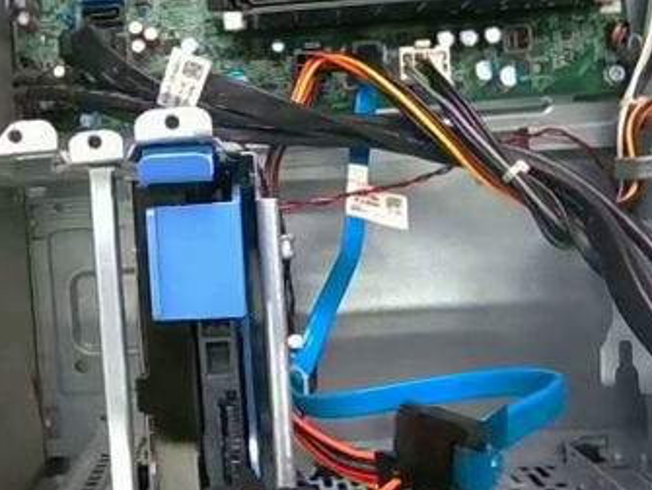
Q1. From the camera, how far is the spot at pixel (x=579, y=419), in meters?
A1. About 0.351 meters.

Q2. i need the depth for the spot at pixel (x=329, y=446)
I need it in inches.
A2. About 8.7 inches.

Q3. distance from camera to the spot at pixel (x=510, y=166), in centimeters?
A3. About 26.3 centimeters.

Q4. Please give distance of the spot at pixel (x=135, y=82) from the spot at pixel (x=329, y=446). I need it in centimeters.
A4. About 13.1 centimeters.

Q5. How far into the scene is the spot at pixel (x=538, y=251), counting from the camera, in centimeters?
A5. About 34.5 centimeters.

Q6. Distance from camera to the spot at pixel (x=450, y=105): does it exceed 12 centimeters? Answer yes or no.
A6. Yes.

